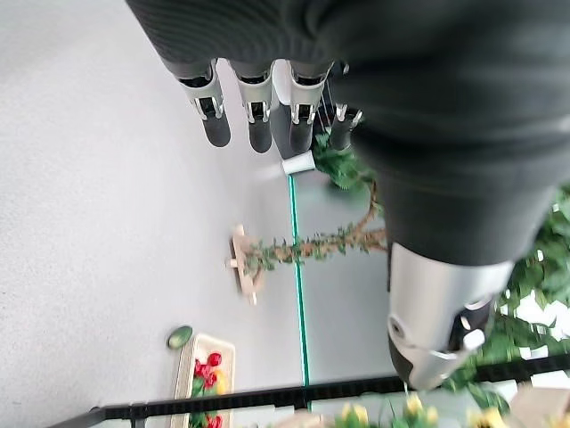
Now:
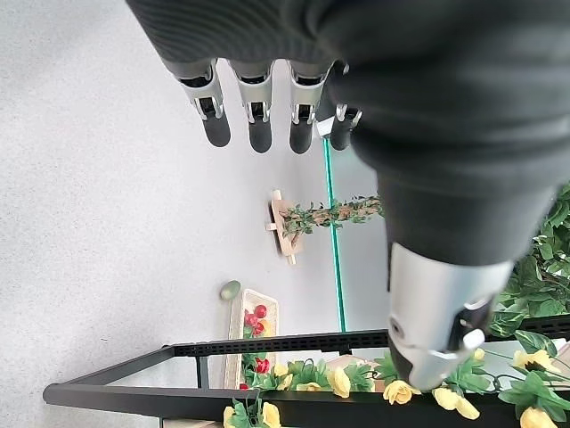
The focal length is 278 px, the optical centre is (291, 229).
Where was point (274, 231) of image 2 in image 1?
[235, 268]
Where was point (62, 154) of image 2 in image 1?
out of view
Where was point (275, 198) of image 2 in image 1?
[237, 233]
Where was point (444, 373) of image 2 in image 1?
on the gripper
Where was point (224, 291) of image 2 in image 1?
[173, 337]
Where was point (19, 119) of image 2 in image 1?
out of view
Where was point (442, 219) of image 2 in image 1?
on the gripper
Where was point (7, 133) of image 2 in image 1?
out of view
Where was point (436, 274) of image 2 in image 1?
on the gripper
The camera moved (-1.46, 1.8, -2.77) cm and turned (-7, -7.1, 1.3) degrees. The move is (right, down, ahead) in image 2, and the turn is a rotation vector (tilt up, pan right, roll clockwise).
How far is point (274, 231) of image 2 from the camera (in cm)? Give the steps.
Match in image 1: (235, 268)
Lens distortion: small
Corrected for the turn = (235, 268) rotated by (7, 7.1, -1.3) degrees = (271, 234)
Shift in x = 271 − 274 = -3 px, too small to triangulate
Estimated depth ≈ 140.9 cm
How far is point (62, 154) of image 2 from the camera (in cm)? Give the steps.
Match in image 1: out of view, so can't triangulate
Estimated depth ≈ 65.6 cm
